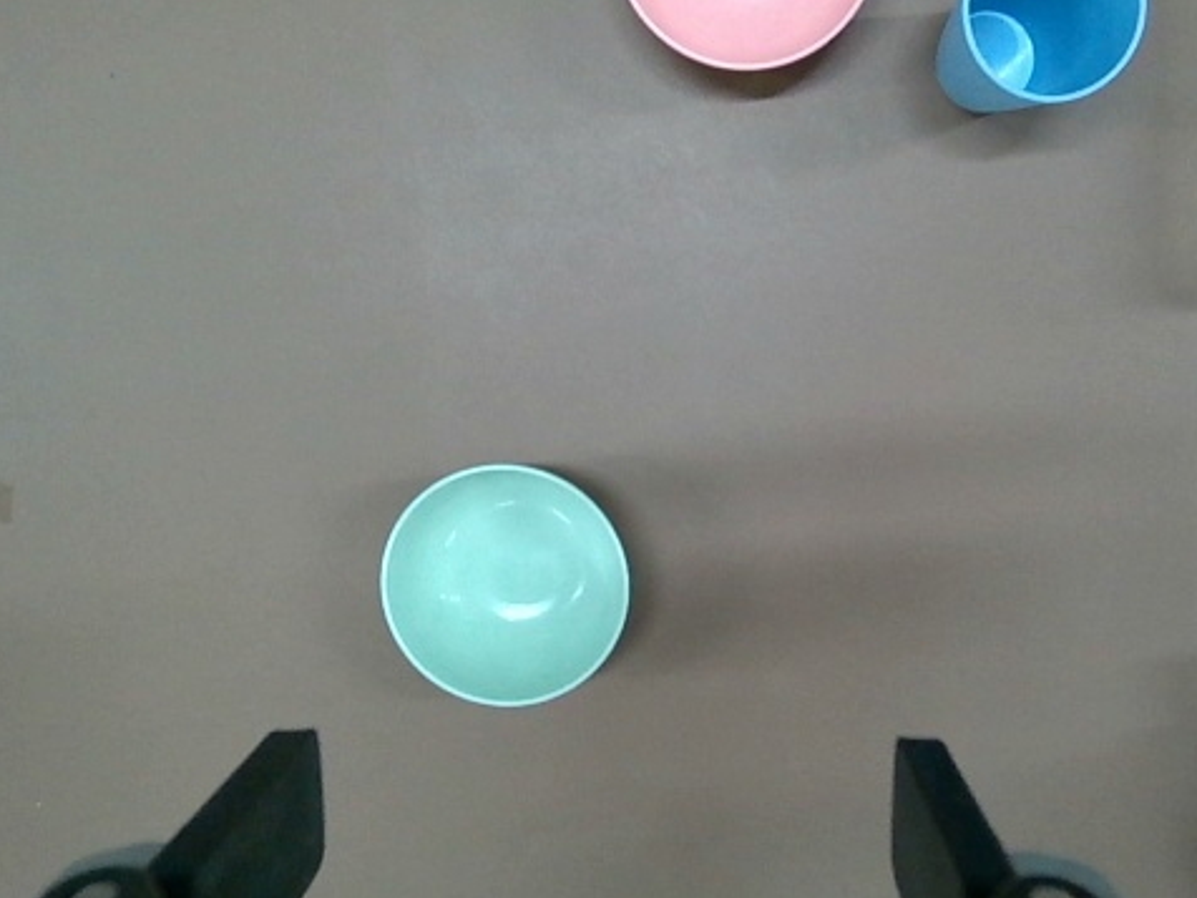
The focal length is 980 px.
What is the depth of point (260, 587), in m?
0.58
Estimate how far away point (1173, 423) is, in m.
0.56
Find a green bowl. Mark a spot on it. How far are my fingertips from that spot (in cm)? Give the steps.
Where the fingertips would meet: pixel (616, 758), depth ≈ 16.4 cm
Green bowl: pixel (504, 577), depth ≈ 57.4 cm
Ahead = object depth − fingertip depth = 57.4 − 16.4 = 41.0 cm
Right of the fingertips ≈ -9.3 cm
Down from the fingertips ≈ 4.2 cm
Straight-line distance = √(ahead² + right² + down²) = √(41.0² + (-9.3)² + 4.2²) = 42.3 cm
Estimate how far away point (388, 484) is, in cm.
57.6
